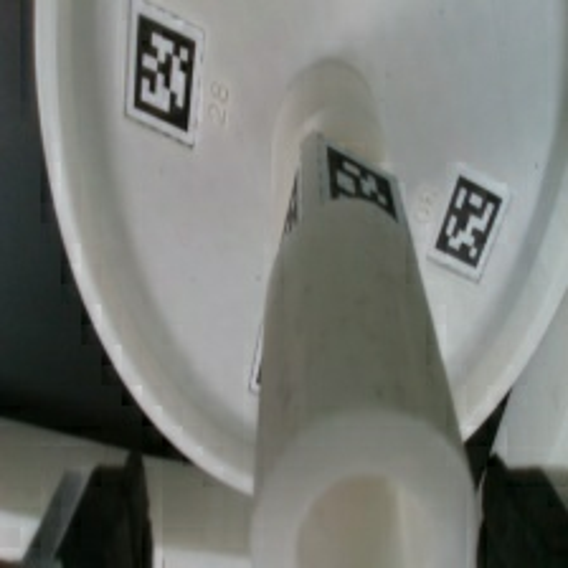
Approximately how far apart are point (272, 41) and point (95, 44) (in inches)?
2.51

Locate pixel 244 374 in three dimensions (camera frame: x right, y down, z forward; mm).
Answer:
(-21, 26, 196)

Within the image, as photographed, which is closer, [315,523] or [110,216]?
[315,523]

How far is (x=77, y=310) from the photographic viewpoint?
18.2 centimetres

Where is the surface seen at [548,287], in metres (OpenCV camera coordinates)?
(0.112, 0.002, 0.173)

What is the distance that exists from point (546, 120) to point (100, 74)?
172 mm

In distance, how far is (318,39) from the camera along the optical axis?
5.79 inches

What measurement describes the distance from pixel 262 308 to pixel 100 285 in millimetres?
68

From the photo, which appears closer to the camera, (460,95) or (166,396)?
(460,95)

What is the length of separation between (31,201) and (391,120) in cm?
14.7

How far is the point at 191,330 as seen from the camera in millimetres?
186

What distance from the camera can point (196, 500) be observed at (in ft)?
0.664

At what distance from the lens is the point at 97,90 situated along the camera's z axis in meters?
0.150

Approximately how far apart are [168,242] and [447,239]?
0.121 metres

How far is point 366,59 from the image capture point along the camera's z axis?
0.492ft

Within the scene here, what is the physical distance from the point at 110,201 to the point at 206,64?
0.052 meters

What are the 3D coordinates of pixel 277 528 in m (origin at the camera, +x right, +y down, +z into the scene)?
(-0.002, 0.029, 0.083)

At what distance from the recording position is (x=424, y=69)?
0.499 ft

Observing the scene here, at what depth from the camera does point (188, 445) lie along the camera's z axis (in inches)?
7.45

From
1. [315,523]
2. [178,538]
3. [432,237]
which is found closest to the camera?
[315,523]

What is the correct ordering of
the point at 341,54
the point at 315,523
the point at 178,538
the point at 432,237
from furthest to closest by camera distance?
the point at 178,538
the point at 432,237
the point at 341,54
the point at 315,523

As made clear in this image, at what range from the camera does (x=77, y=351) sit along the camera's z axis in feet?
0.620

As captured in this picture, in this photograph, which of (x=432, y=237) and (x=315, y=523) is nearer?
(x=315, y=523)
